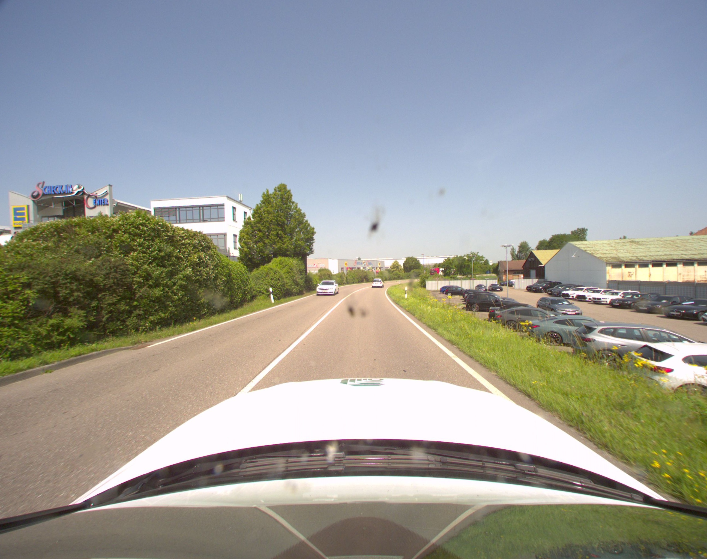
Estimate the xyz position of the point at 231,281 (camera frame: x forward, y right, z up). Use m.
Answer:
(13.21, -6.33, -0.19)

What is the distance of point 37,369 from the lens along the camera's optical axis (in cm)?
450

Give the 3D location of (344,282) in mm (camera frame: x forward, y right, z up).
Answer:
(55712, -2847, -987)

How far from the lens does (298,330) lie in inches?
319

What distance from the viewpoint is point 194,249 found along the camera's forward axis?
9.69 meters

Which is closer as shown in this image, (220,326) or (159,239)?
(159,239)

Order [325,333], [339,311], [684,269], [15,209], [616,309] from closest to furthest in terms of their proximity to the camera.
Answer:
[325,333] → [339,311] → [616,309] → [684,269] → [15,209]

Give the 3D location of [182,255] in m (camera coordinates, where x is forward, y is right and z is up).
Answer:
(9.12, -6.06, 0.76)

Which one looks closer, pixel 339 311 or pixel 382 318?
pixel 382 318

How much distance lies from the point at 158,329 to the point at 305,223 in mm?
19032

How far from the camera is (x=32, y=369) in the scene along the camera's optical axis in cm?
447

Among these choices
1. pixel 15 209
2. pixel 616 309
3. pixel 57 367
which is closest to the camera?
pixel 57 367

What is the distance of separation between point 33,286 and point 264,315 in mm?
6964

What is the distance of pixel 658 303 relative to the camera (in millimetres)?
22125

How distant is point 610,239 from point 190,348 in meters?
57.9

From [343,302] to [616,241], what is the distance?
4803 centimetres

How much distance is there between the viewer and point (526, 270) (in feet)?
220

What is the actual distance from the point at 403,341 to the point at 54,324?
24.5ft

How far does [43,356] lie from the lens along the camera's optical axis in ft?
15.7

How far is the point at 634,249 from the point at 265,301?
4969cm

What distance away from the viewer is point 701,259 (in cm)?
3205

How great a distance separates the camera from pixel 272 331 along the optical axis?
8063mm

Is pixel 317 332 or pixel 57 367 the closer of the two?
pixel 57 367
